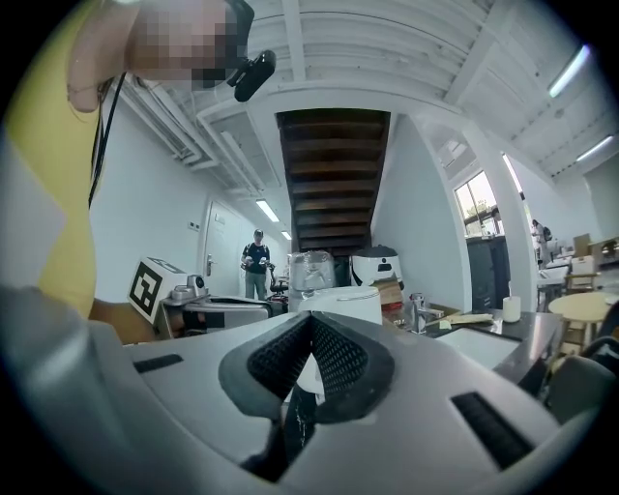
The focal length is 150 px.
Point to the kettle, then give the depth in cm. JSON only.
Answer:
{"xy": [338, 302], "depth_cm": 22.8}

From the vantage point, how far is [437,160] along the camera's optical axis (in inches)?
37.95

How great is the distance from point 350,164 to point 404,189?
774mm

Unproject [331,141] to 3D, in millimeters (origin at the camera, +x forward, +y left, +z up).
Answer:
(1601, -251, 1278)

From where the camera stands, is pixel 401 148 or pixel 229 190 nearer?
pixel 401 148

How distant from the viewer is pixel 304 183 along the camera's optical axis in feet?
6.680

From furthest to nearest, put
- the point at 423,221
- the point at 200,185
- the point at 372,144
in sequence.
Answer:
the point at 200,185 > the point at 372,144 > the point at 423,221

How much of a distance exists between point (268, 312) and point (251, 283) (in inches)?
102.89

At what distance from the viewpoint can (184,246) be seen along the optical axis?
1621 millimetres

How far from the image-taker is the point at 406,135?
1.239 metres

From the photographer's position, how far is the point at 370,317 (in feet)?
0.769

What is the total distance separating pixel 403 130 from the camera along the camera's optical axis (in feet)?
4.136

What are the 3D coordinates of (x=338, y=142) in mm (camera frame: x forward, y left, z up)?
(1598, -335, 1265)

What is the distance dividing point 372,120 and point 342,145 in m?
0.493

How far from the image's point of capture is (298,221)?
247.8cm

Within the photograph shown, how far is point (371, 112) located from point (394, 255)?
5.699 ft

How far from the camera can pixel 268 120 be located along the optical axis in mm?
1268

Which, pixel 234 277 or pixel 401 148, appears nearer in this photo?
pixel 401 148
